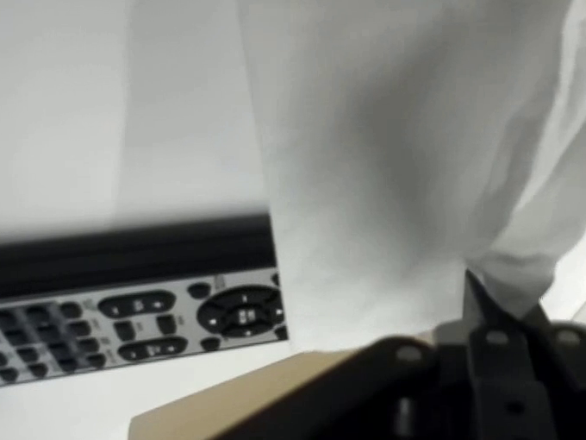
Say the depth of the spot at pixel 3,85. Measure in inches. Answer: roughly 6.0 inches
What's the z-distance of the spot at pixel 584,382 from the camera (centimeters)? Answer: roughly 10.3 centimeters
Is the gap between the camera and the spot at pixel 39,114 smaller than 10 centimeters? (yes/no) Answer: no
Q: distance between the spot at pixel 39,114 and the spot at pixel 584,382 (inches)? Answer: roughly 5.3 inches
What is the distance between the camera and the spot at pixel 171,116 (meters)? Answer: roughly 0.166 meters
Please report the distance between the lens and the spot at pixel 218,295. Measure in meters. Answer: roughly 0.194 meters
